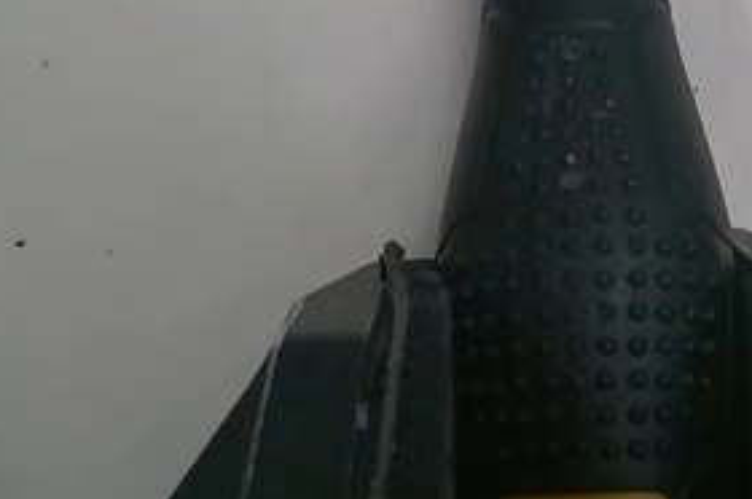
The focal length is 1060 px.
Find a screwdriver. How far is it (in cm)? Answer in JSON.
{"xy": [586, 258], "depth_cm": 8.0}
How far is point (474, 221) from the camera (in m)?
0.09
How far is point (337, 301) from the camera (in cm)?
7.8
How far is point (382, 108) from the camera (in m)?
0.11
